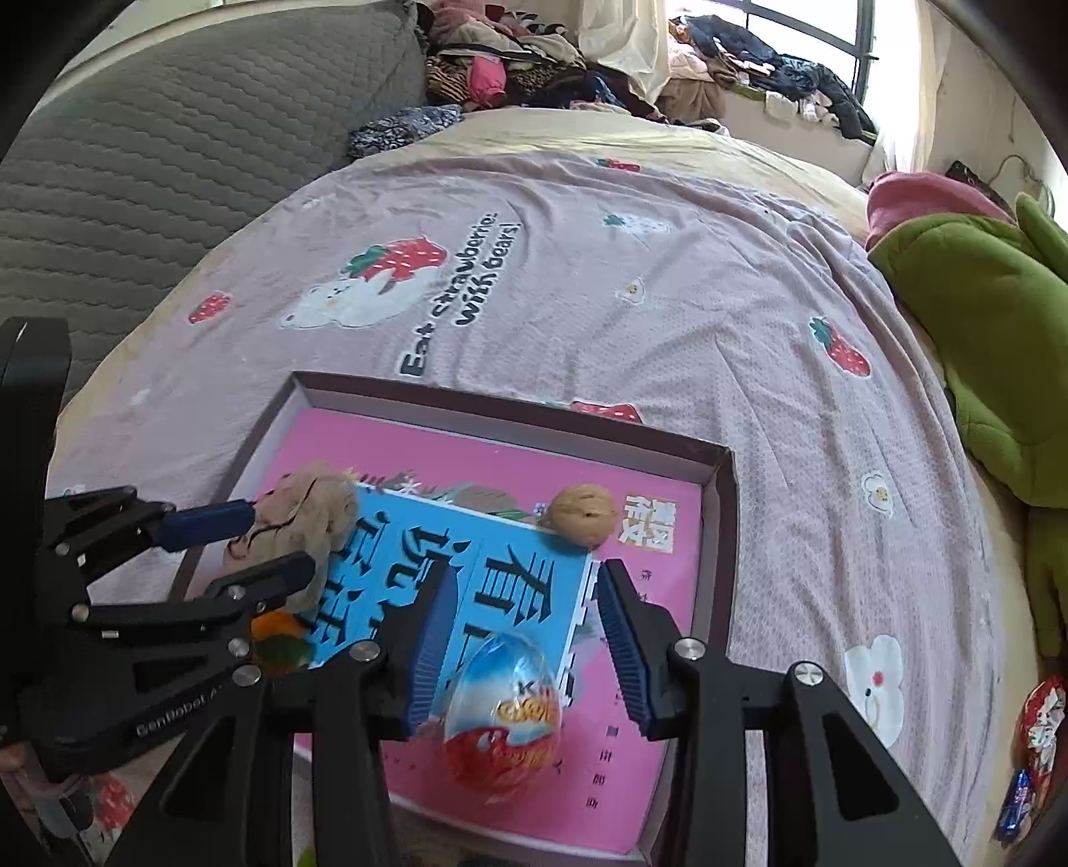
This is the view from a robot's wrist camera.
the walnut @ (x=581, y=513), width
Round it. 3 cm.
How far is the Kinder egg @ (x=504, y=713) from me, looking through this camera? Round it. 13 cm.
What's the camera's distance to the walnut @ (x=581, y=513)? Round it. 20 cm.
